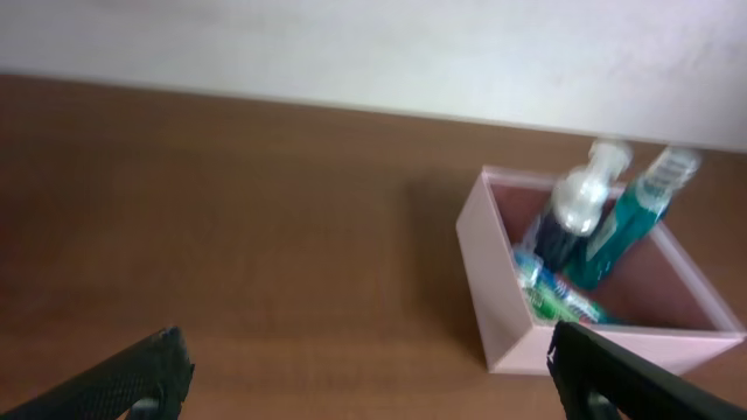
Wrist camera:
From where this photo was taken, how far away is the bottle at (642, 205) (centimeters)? approximately 36.4 cm
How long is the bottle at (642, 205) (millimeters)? approximately 180 mm
